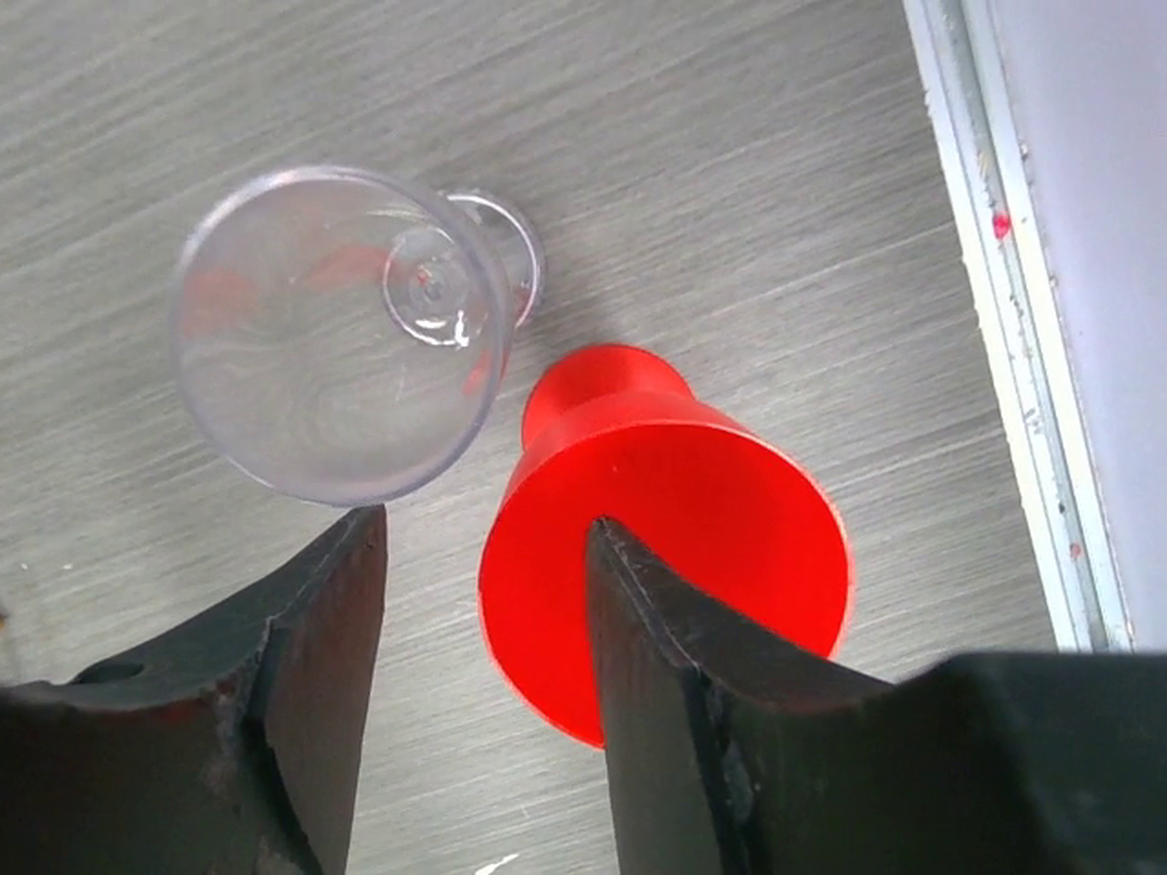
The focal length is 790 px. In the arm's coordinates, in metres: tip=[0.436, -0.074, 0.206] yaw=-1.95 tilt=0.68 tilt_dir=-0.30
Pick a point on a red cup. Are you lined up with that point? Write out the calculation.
Red cup: at (637, 456)
Where the gripper would land, going straight down: (492, 480)
Error right in the image ≈ 0.032 m
Error up in the image ≈ 0.009 m
Image right, in the arm's axes = (cos(yaw), sin(yaw)) = (cos(-1.95), sin(-1.95)) = (-0.370, -0.929)
Image up, in the arm's axes = (-sin(yaw), cos(yaw)) = (0.929, -0.370)
Move = error right × image right + error up × image up = 0.032 × (-0.370, -0.929) + 0.009 × (0.929, -0.370) = (-0.003, -0.033) m
Target = tip + move = (0.436, -0.074) + (-0.003, -0.033) = (0.433, -0.107) m
Length of the move = √((-0.003)² + (-0.033)²) = 0.033 m
Lined up (within 0.02 m)? 0.033 ≥ 0.02, so no
